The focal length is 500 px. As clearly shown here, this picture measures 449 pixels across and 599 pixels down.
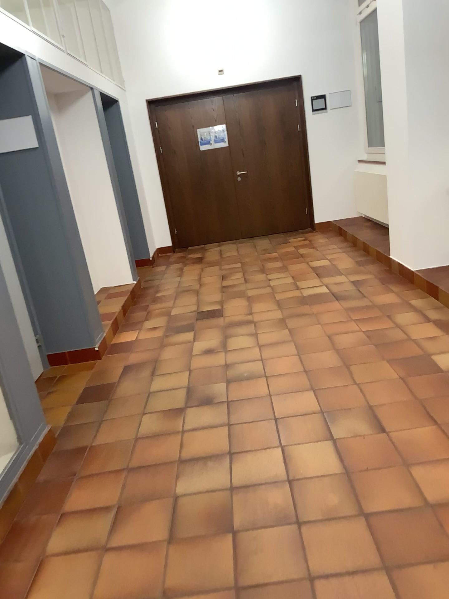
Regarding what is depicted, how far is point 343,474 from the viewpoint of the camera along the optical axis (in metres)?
2.10

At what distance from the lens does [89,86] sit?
464 centimetres

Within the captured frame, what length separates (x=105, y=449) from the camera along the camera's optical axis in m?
2.56

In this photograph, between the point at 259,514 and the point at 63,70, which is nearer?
the point at 259,514

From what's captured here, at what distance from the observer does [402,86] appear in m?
4.07

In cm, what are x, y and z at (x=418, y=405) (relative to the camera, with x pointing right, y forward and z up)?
(99, 252, -57)

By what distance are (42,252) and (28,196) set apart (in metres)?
0.41

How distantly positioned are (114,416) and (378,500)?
5.13 ft

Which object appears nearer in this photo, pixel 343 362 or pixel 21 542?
pixel 21 542

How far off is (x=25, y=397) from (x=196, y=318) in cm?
204

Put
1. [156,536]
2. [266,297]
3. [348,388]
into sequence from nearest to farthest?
[156,536], [348,388], [266,297]

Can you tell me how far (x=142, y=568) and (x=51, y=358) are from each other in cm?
233

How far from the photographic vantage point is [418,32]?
12.9ft

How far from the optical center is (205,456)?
2385mm

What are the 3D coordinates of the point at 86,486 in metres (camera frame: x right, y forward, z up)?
(-0.63, 2.29, -0.89)

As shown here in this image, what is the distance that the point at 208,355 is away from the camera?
3535 mm

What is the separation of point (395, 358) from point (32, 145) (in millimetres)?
2763

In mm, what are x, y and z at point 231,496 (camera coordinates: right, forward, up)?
(34, 2078, -849)

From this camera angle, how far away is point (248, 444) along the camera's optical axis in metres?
2.42

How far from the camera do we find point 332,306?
162 inches

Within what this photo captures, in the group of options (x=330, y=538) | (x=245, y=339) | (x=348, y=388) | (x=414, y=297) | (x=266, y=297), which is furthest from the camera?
(x=266, y=297)

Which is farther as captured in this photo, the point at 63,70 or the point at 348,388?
the point at 63,70

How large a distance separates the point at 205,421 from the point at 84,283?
164 centimetres
